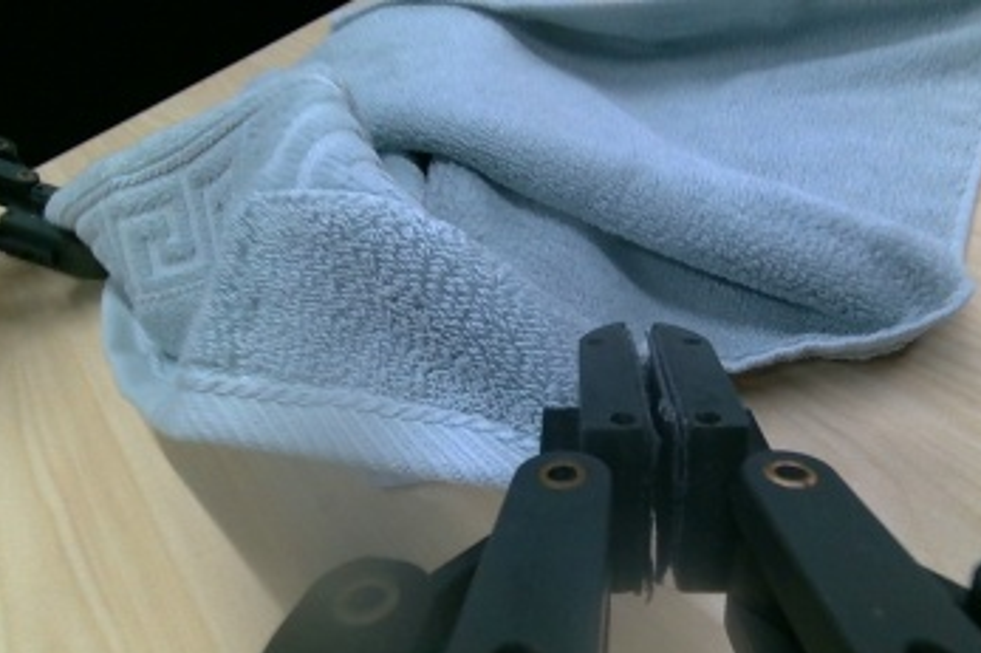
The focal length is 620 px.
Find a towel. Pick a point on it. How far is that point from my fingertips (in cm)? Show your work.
Where the fingertips would meet: pixel (632, 386), depth ≈ 11.2 cm
Towel: pixel (623, 185), depth ≈ 20.0 cm
Forward = object depth - fingertip depth = 20.0 - 11.2 = 8.8 cm
Right of the fingertips ≈ 0.4 cm
Down from the fingertips ≈ -5.9 cm
Distance = √(forward² + right² + down²) = √(8.8² + 0.4² + (-5.9)²) = 10.6 cm
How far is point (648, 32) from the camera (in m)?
0.293
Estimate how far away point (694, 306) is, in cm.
19.9
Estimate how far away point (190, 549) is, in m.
0.189
